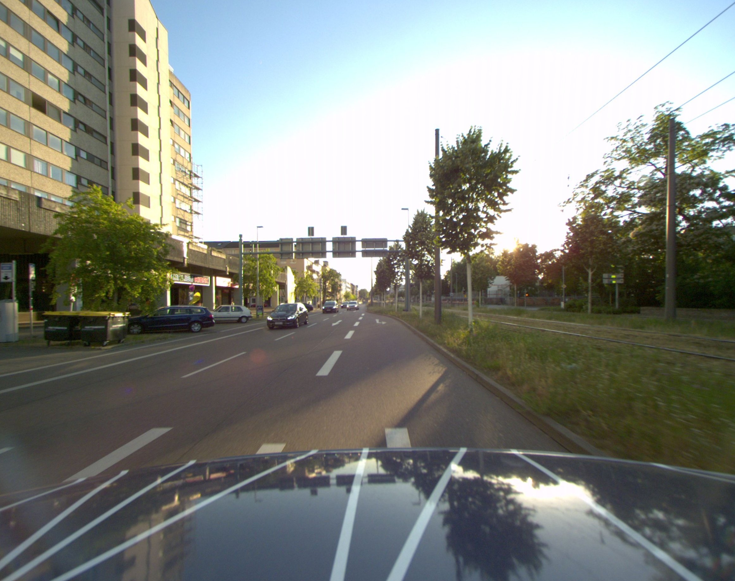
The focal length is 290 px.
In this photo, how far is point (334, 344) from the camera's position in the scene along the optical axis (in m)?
11.0

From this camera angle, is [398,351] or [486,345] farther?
[398,351]

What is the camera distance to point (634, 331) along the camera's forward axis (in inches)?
485

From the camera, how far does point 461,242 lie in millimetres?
9681

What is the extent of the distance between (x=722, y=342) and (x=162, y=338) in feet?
71.7

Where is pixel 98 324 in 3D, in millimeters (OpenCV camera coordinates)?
(-10041, 1283, 10662)

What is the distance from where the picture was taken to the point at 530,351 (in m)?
7.05

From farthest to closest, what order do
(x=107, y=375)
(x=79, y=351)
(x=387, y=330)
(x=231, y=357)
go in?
(x=387, y=330)
(x=79, y=351)
(x=231, y=357)
(x=107, y=375)

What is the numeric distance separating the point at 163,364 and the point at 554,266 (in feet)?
151

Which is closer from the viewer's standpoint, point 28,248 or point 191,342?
point 191,342

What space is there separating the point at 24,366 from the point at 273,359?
289 inches

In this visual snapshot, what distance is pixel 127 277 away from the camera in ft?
40.4

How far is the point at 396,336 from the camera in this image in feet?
42.4

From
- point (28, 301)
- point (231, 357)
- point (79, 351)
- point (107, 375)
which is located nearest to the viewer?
point (107, 375)

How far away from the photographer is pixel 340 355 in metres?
8.83

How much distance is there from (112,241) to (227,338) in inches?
234

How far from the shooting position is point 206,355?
954 cm

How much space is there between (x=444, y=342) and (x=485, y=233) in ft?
12.5

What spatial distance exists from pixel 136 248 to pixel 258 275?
45.7 ft

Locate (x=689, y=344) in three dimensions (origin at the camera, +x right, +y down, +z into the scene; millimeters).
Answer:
(9885, 1651, 8817)

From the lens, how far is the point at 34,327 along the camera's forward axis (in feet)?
54.0

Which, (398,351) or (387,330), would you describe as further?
(387,330)

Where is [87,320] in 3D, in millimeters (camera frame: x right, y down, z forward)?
(-10327, 1110, 10576)
